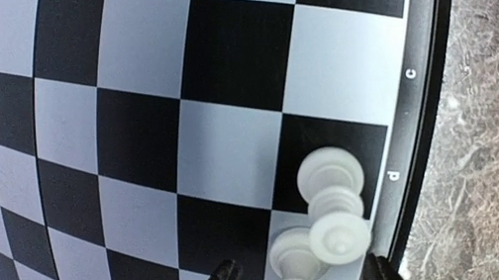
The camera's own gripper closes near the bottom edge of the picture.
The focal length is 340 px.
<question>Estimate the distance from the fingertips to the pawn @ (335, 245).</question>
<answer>38 millimeters</answer>
